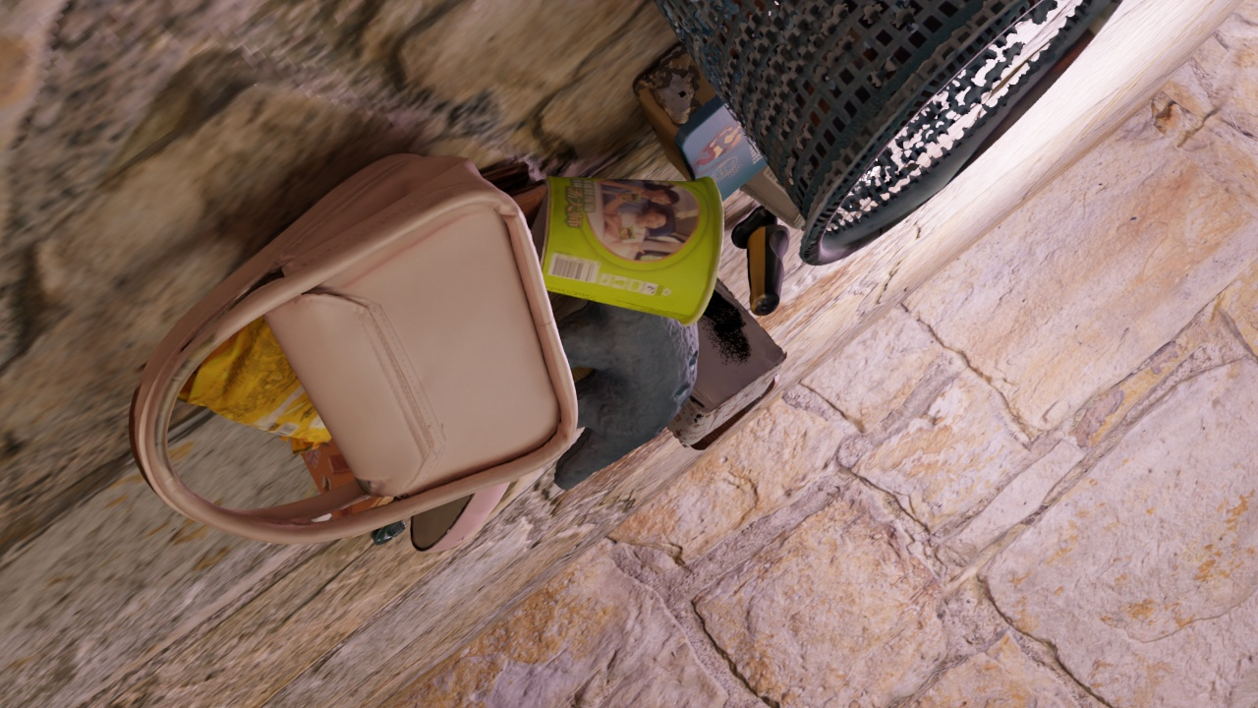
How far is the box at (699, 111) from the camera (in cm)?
69.7
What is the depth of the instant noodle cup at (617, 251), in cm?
65.6
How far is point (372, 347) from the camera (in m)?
0.460
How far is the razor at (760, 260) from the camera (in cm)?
100.0
